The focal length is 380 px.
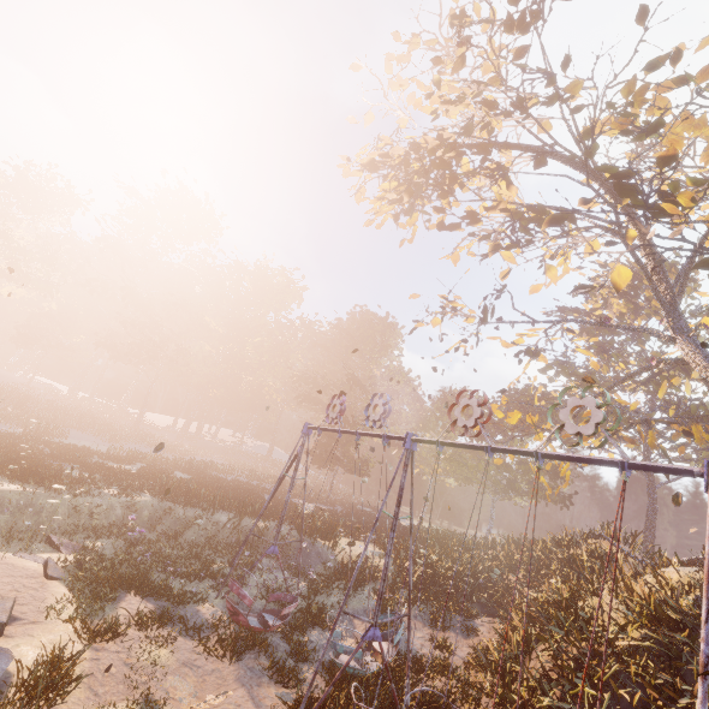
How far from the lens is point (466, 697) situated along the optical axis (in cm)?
1047

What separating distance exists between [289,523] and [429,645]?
36.3 feet

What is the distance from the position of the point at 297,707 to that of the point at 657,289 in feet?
63.3

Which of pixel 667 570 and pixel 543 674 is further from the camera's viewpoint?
pixel 667 570

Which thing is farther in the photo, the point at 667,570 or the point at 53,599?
the point at 667,570

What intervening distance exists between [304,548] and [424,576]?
236 inches

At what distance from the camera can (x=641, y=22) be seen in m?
11.7

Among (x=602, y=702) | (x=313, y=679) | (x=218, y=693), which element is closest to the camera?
(x=313, y=679)

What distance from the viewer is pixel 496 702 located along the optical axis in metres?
10.2

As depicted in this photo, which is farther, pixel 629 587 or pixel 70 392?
pixel 70 392

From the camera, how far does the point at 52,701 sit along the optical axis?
660 centimetres

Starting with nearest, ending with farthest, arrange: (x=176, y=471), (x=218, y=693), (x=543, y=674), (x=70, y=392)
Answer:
(x=218, y=693), (x=543, y=674), (x=176, y=471), (x=70, y=392)

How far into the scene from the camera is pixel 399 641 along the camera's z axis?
11.2 m

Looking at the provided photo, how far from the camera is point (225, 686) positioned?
9.07m

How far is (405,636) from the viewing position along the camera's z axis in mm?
14014

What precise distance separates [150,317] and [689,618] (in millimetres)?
59291

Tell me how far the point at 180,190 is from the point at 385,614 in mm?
72975

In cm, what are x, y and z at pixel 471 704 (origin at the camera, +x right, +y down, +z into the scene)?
(300, 896, 1021)

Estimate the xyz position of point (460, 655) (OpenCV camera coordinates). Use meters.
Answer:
(3.78, 10.70, 14.13)

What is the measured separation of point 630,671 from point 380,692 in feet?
20.7

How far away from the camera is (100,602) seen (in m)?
10.3

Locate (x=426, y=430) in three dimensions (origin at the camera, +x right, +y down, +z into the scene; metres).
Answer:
(11.05, 11.71, 60.30)

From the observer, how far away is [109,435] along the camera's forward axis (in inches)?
1699
